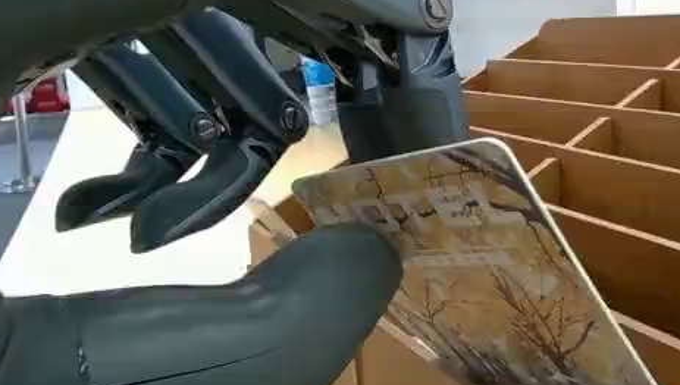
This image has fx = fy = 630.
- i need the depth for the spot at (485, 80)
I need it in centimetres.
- 29 centimetres
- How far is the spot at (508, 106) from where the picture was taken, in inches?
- 10 inches
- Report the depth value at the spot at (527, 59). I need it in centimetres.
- 27 centimetres
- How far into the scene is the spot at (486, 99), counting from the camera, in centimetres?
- 27 centimetres
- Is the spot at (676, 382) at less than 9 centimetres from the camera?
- nope
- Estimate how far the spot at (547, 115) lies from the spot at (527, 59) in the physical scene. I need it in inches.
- 2 inches
